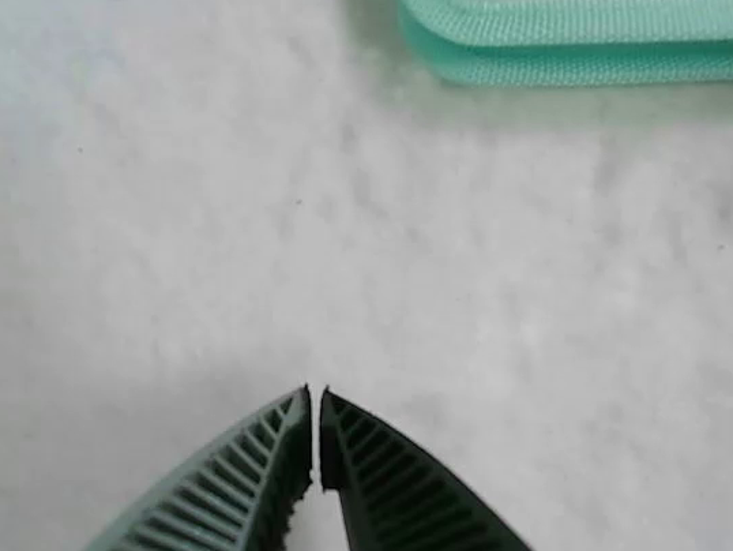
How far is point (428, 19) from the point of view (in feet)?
0.671

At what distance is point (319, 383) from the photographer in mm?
210

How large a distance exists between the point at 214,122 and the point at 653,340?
17.0 cm

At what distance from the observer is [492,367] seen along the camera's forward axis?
0.209 meters

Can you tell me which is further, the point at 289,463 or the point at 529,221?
the point at 529,221

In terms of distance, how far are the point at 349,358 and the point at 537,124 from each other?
105mm

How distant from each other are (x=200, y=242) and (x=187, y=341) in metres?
0.036

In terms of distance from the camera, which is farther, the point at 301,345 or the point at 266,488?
the point at 301,345

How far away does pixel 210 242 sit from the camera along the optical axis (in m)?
0.218

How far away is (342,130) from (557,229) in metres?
0.083

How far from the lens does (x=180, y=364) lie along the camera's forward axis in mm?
211

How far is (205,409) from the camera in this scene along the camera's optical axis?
8.20 inches

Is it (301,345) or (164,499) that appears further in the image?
(301,345)

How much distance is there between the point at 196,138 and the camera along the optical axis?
0.732ft

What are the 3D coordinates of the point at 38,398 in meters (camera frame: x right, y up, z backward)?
(-0.114, -0.043, -0.210)

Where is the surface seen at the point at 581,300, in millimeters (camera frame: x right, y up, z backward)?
(73, -9, -211)

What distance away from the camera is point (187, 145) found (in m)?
0.223

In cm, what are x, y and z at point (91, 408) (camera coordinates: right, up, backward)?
(-9.5, -4.6, -20.9)

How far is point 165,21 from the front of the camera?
0.230 meters

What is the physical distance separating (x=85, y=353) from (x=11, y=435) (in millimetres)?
37

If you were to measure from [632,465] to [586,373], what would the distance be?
33 millimetres
